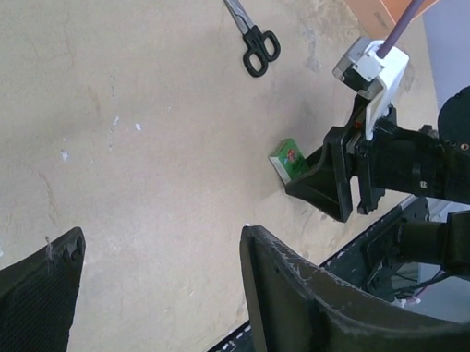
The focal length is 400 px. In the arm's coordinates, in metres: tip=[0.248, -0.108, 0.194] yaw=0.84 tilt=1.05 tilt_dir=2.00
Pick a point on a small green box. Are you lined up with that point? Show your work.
Small green box: at (289, 162)
Going straight down, the gripper lands at: (36, 218)
Error right in the picture ≈ 0.273 m
Error up in the picture ≈ 0.059 m
Picture right, in the arm's axes = (cos(yaw), sin(yaw)) = (cos(0.84), sin(0.84)) = (0.667, 0.745)
Picture up, in the arm's axes = (-sin(yaw), cos(yaw)) = (-0.745, 0.667)
Move = error right * picture right + error up * picture up = 0.273 * (0.667, 0.745) + 0.059 * (-0.745, 0.667) = (0.138, 0.243) m
Target = tip + move = (0.248, -0.108) + (0.138, 0.243) = (0.386, 0.135) m
Length of the move = sqrt(0.138^2 + 0.243^2) = 0.279 m
Lined up (within 0.02 m)? 0.279 >= 0.02, so no
